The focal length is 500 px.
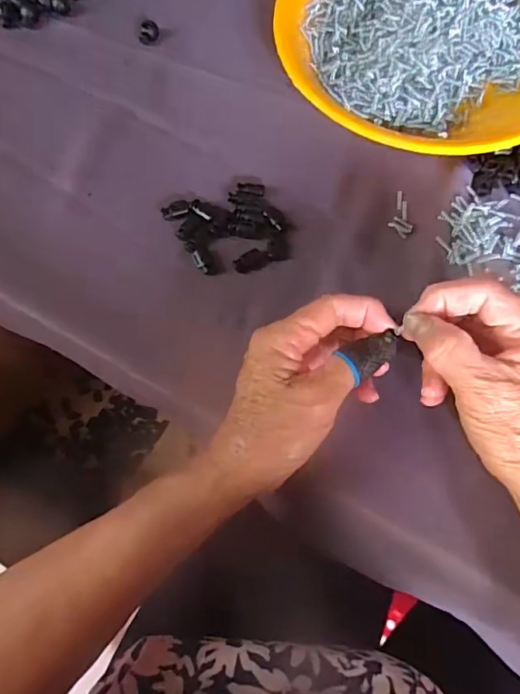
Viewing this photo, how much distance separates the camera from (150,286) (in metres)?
0.36

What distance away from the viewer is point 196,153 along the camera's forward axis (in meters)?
0.40

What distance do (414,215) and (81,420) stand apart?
69.1cm

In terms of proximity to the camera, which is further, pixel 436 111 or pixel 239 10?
pixel 239 10

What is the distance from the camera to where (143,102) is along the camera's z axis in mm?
411

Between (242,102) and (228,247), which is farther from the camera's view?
(242,102)

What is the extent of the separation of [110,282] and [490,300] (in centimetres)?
25.2

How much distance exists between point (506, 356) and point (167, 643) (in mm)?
278

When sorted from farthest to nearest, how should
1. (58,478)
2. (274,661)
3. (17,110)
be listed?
(58,478)
(17,110)
(274,661)

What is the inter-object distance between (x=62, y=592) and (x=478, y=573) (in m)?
0.24

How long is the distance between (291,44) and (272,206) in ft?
0.43

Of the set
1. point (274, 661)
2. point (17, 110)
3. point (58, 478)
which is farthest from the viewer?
point (58, 478)

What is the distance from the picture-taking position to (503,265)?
0.35 metres

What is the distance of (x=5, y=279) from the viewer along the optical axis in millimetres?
365

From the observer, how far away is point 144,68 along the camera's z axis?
0.42 m

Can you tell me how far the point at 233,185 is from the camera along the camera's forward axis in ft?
1.23

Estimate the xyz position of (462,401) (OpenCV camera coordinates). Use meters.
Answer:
(0.101, 0.027, 0.249)

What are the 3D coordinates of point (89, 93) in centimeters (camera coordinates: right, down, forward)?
(-14.2, -21.1, 41.5)

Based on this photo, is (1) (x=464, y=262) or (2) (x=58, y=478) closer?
(1) (x=464, y=262)

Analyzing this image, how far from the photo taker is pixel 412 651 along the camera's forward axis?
0.44m

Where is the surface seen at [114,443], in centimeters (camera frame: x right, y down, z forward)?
(-25.1, 16.6, 86.0)

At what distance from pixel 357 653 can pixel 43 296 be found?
327 mm

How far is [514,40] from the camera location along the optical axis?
393mm
